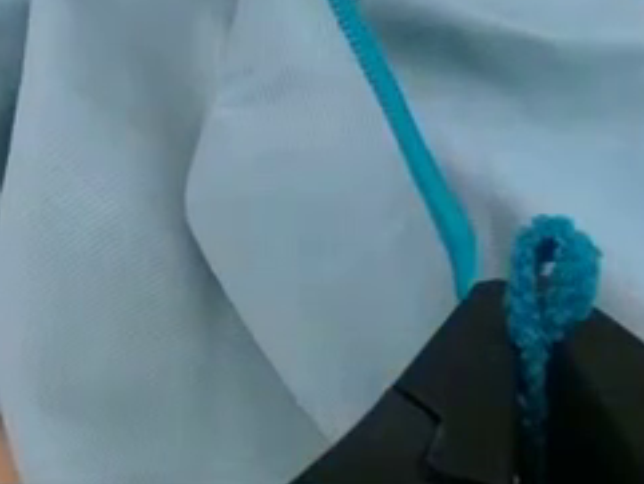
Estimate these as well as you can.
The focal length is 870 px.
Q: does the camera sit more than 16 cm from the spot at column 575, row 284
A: no
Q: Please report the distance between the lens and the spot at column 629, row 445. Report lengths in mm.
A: 64
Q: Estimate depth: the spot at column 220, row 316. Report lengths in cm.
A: 23.7
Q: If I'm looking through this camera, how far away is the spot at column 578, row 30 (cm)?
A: 27.3
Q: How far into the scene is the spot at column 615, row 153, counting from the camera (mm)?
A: 254
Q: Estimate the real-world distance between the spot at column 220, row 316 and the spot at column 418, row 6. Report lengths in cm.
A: 11.5
